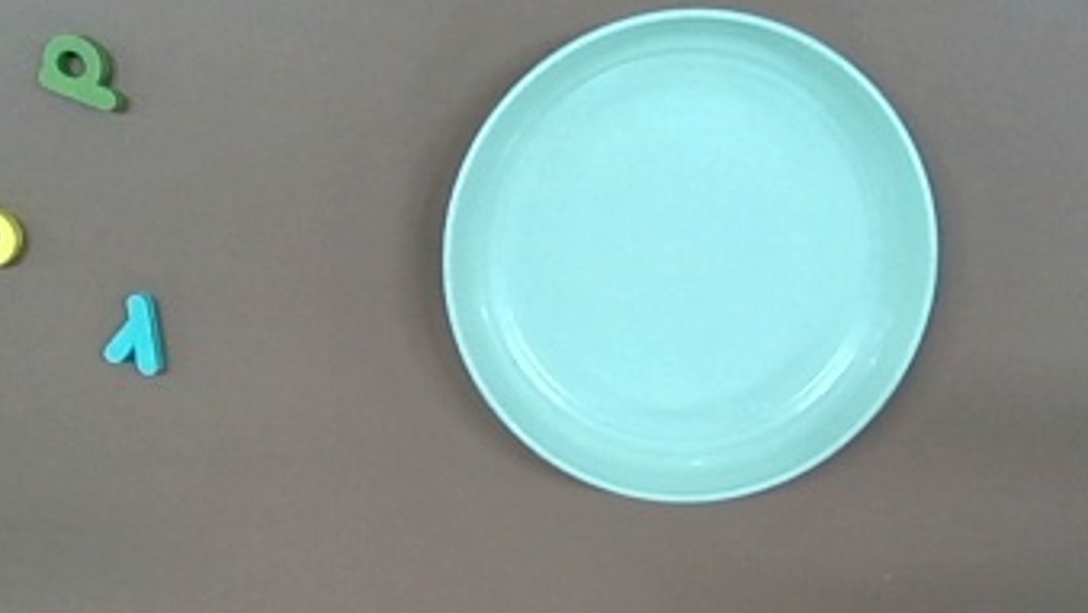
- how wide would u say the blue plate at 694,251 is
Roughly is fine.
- 20 centimeters
